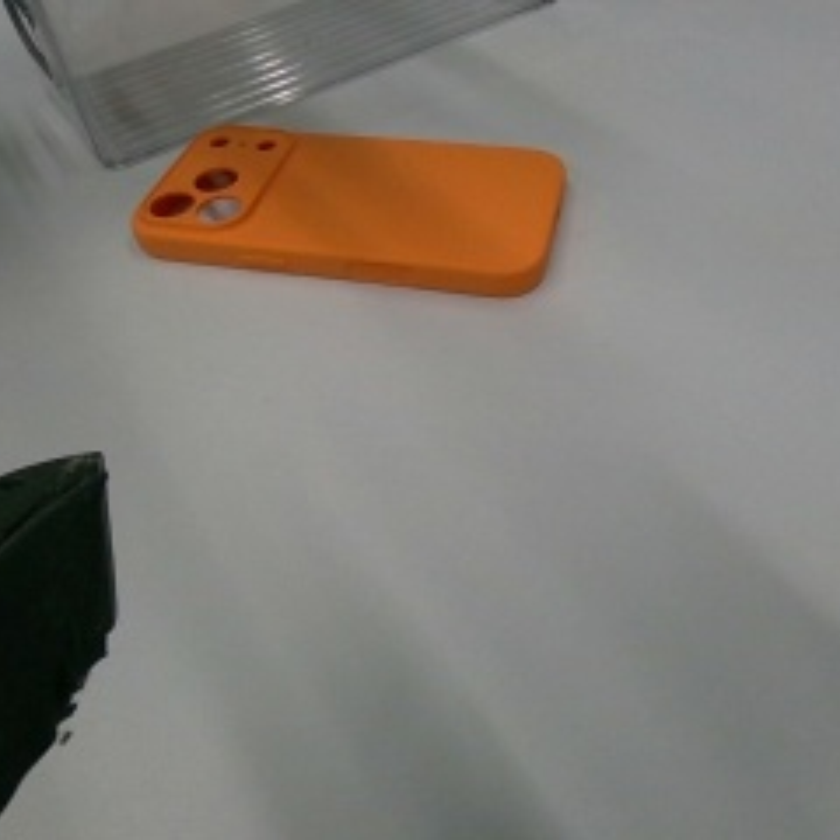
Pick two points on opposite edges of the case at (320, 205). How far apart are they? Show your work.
True size ≈ 15.0 cm
Edges: (150, 191), (555, 226)
Size in the image = sqrt((555 - 150)^2 + (226 - 191)^2) = 407 px
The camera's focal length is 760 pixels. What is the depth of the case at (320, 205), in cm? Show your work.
Distance = focal length * true size / size in the image = 760 * 15.0 / 407 = 28.0 cm
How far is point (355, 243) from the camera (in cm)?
25.8
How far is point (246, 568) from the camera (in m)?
0.194
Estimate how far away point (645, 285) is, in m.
0.250
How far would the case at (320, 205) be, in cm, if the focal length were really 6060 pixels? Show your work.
Distance = focal length * true size / size in the image = 6060 * 15.0 / 407 = 223.3 cm
